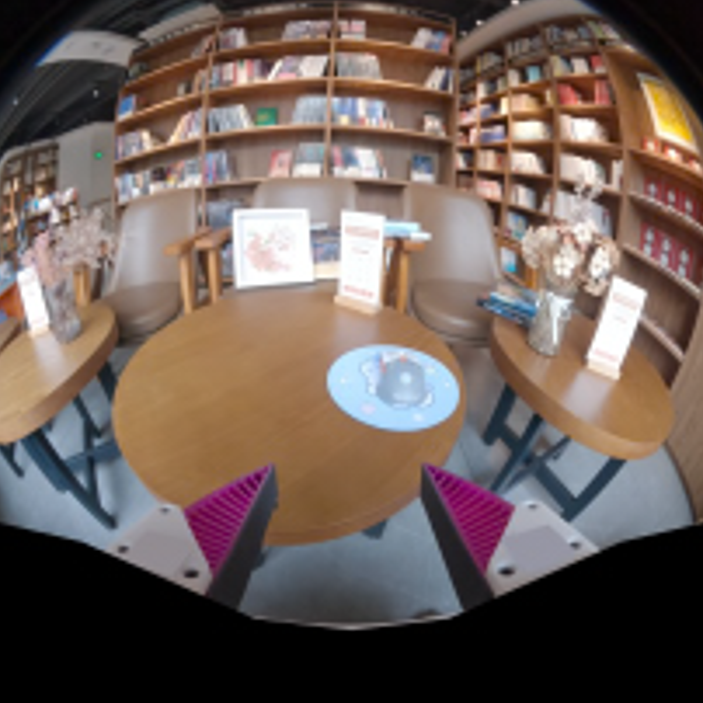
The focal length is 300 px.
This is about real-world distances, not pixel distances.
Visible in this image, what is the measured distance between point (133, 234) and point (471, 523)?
5.060 feet

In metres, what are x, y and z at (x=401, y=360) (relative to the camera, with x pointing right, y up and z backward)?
(0.073, -0.012, -0.436)

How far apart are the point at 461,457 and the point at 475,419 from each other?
0.227 m

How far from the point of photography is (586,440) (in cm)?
39.3

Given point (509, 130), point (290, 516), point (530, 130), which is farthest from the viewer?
point (509, 130)

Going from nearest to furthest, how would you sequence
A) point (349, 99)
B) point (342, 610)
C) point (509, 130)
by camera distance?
point (342, 610)
point (349, 99)
point (509, 130)

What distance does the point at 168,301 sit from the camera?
941 mm

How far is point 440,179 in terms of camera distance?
1.973 m

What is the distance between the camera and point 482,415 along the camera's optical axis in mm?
1165

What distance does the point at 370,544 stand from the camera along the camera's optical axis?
697 mm

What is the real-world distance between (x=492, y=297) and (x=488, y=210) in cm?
76.7

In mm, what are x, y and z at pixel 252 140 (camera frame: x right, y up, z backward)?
(-738, 1570, -1773)

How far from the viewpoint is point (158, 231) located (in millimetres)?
1078

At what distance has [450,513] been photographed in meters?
0.101

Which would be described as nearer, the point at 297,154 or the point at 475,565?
the point at 475,565

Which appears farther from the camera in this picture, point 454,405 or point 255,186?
point 255,186

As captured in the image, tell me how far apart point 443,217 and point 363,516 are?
4.099 ft

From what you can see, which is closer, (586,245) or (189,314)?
(586,245)

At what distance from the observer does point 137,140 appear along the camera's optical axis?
1.362m

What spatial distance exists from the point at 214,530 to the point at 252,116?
249.7 cm

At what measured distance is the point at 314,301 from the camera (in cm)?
71.5

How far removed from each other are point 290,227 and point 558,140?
2305mm

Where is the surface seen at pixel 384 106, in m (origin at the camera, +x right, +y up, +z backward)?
(0.217, 1.621, -1.504)
